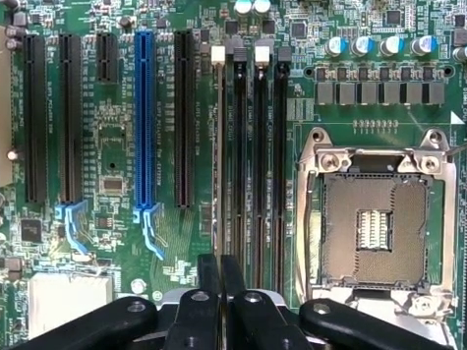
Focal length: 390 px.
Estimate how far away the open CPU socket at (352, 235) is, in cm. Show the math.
Real size ≈ 7.7 cm
Edge pixels: (296, 235), (454, 237)
Size in the image = √((454 - 296)² + (237 - 235)²) = 158 px
Depth = focal length · real size / size in the image = 390 · 7.7 / 158 = 19.0 cm
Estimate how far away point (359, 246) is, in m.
0.194
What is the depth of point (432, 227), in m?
0.191
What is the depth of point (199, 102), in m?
0.203
